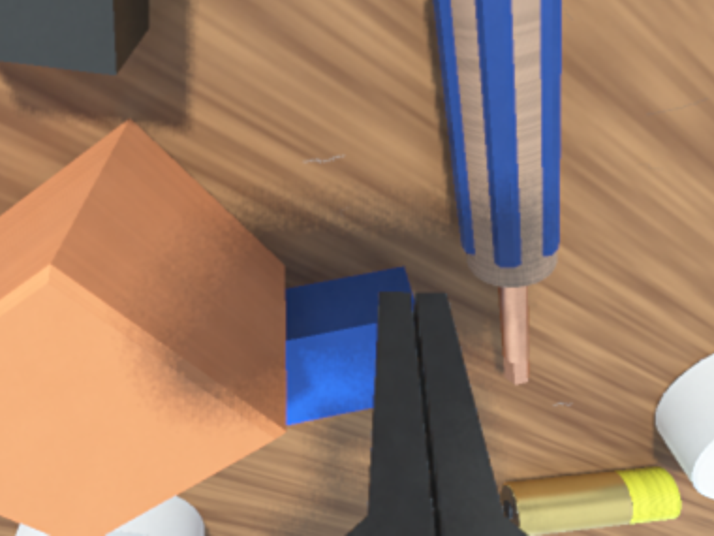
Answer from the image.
Query: Still short of the block at (335, 343) after the jaws advance 30 millimeters straight ahead?
Result: No
Query: is it lined up with the screwdriver at (504, 102) within 30 millimeters or not
Result: No
Query: What side-to-side motion aligns the claw with the block at (83, 350)? I need it in mm.
Result: Left: 50 millimeters
Query: How much left-right adjustment before the fingers are lined up with the block at (335, 343)? I need it in mm.
Result: Left: 16 millimeters
Query: Along the gripper's axis, how far is the screwdriver at (504, 102) ahead of the jaws? I need it in mm.
Result: Roughly 17 millimeters
Query: Does the battery lie closer than 200 millimeters to the tips of the claw?
Result: Yes
